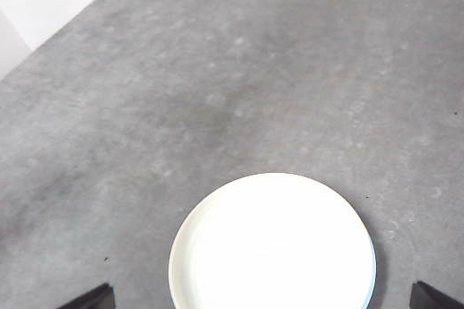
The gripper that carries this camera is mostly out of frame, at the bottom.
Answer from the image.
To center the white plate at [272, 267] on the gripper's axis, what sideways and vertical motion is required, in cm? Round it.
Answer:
right 1 and down 15
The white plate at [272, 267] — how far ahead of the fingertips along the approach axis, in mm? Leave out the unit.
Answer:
266
